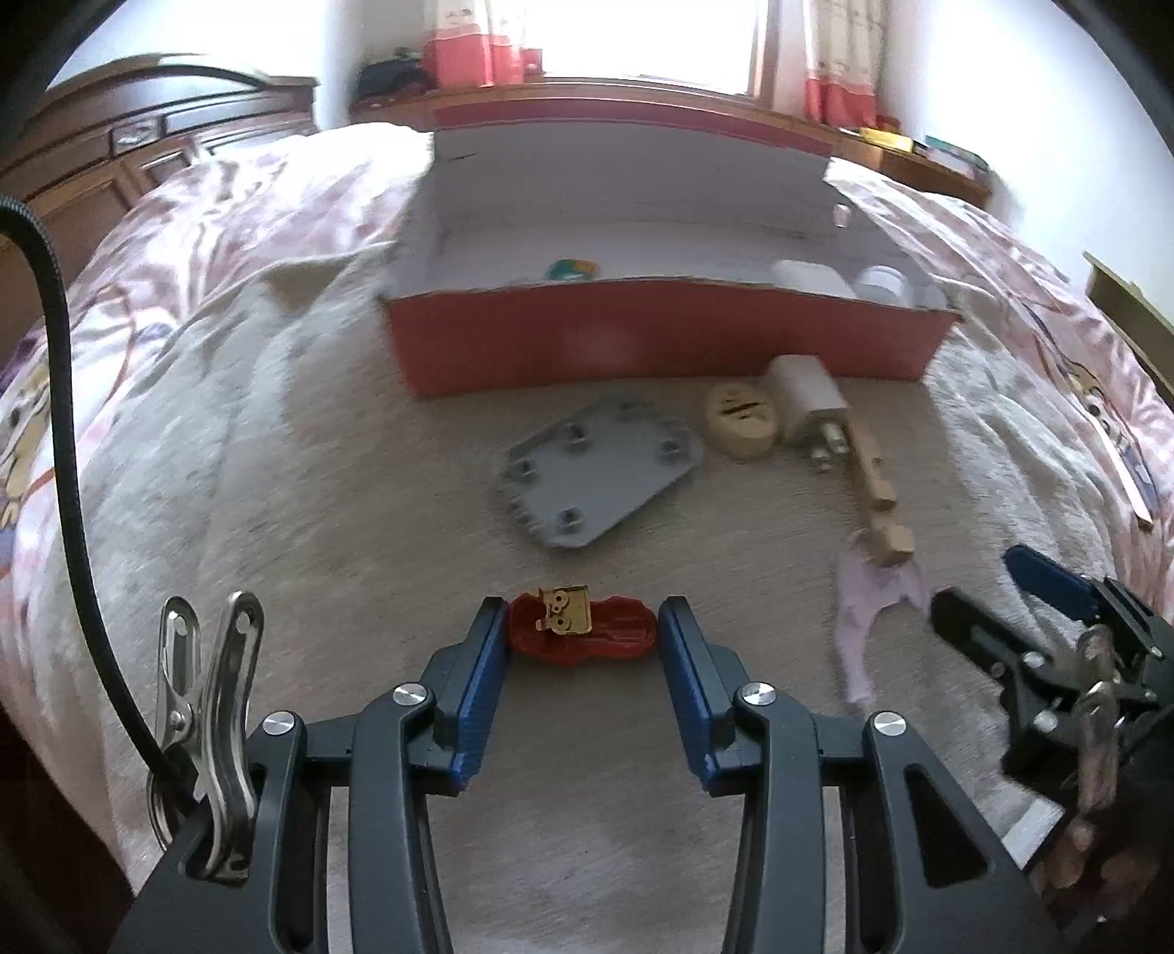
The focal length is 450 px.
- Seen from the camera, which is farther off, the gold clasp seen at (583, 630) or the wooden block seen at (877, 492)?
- the wooden block
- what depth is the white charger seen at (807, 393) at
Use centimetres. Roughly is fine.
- 15 cm
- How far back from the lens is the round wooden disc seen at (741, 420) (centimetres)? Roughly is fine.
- 16 cm
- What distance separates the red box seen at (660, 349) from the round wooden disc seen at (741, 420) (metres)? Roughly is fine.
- 0.04 m
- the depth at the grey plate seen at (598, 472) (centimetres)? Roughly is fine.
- 15 cm
